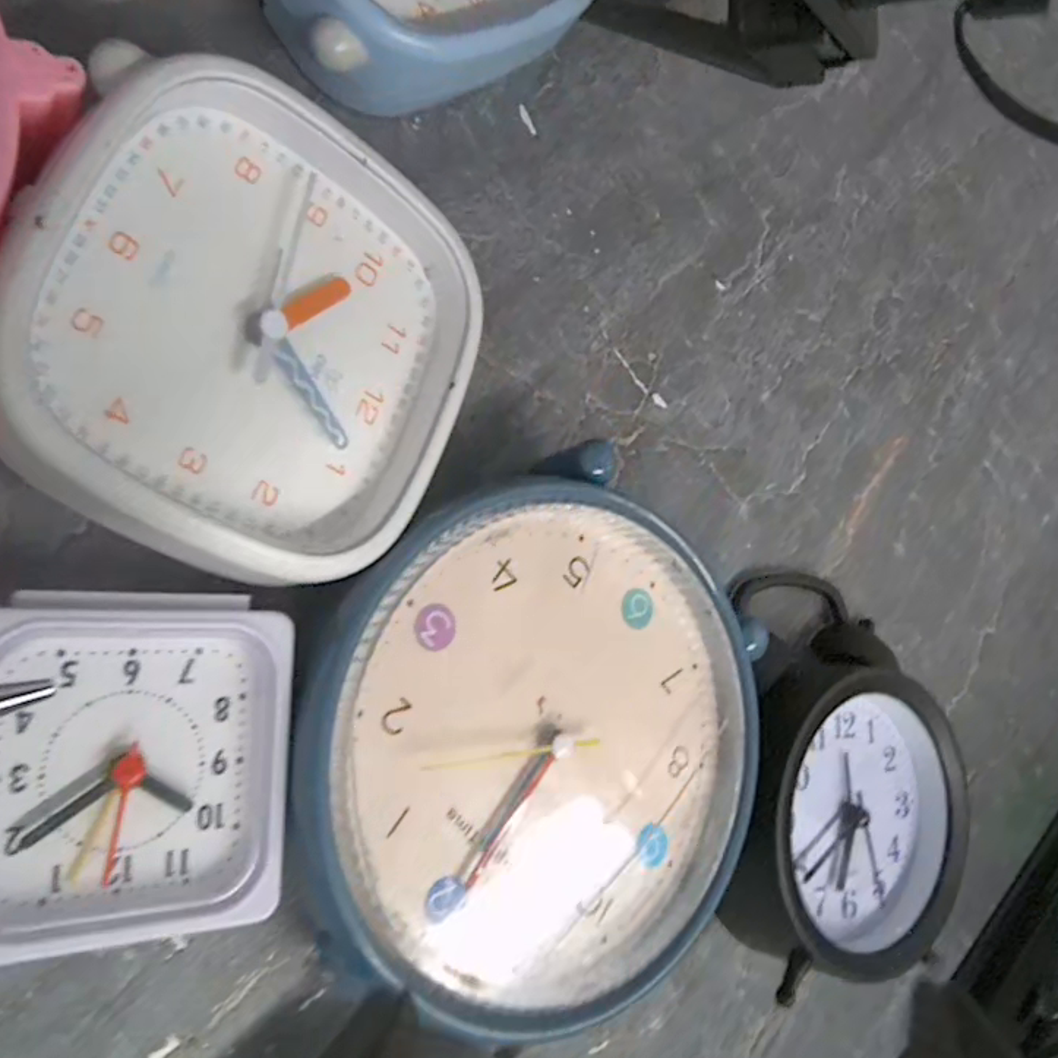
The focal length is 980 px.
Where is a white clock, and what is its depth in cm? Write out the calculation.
Location: (212, 347)
Edge pixels: (103, 523), (348, 132)
Apparent span = sqrt((348 - 103)^2 + (523 - 132)^2) = 461 px
Actual span ≈ 9.2 cm
Distance from the camera = focal length * actual span / apparent span = 980 * 9.2 / 461 = 19.6 cm
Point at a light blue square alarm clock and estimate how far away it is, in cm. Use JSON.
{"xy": [407, 18], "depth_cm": 24.7}
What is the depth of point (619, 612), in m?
0.26
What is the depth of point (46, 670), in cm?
18.7
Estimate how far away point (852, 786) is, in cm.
29.6
